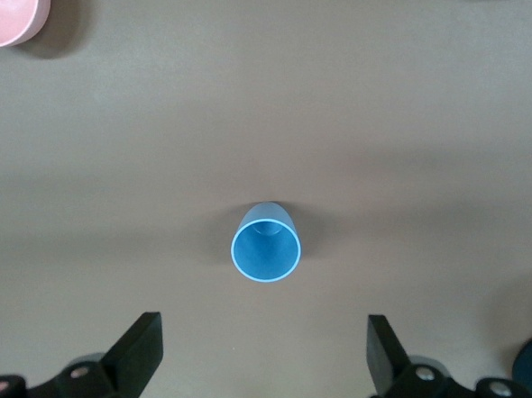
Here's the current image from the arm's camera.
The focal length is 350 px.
The side offset from the fingertips to the slate blue cup @ (267, 245) works out to 0.02 metres left.
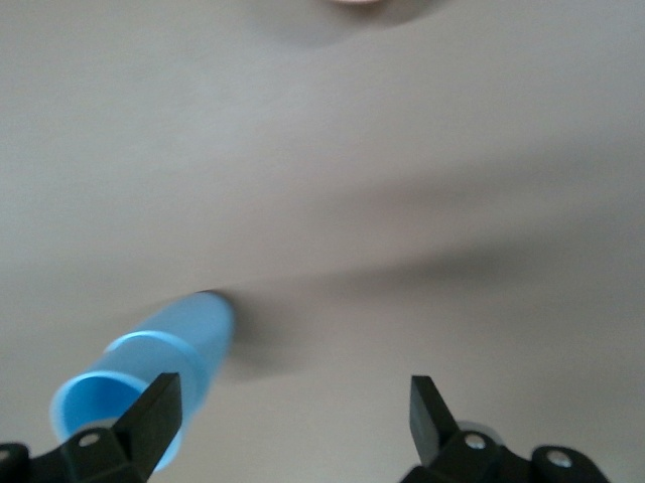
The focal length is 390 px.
The side offset from the fingertips to the cup @ (152, 366) works out to 0.10 metres left.
